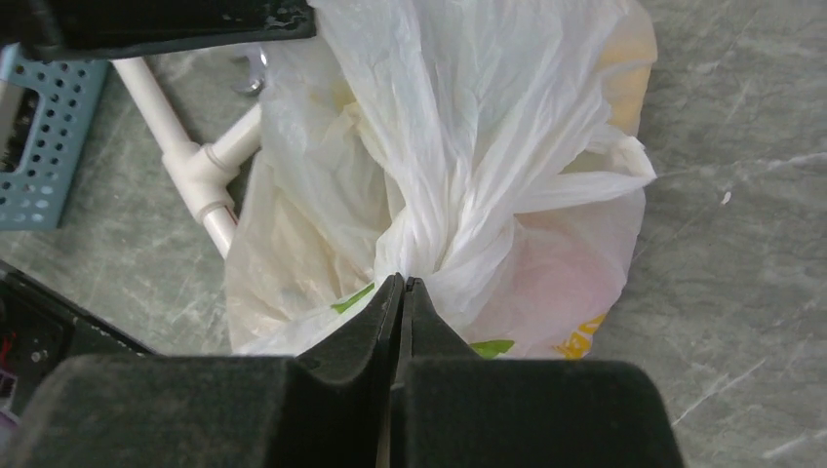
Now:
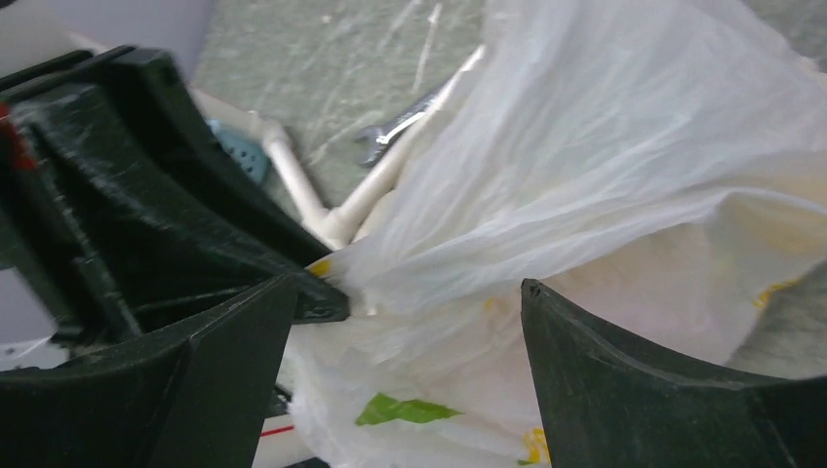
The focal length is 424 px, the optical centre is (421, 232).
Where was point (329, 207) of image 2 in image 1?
[198, 141]
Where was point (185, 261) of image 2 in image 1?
moved
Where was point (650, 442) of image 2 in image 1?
on the gripper
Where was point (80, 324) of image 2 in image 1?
moved
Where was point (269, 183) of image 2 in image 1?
[111, 96]
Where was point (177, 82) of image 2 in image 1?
moved
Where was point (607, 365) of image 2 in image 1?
on the gripper
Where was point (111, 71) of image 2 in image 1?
moved
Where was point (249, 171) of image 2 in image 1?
[79, 76]
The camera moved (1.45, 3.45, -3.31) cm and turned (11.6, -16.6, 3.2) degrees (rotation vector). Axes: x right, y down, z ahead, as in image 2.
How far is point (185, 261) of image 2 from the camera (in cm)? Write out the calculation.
Match in image 1: it moved, so can't triangulate
Depth ≈ 15.5 cm
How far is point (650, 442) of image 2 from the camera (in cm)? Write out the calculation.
Match in image 1: it moves with the camera, so can't triangulate
Depth ≈ 6.4 cm
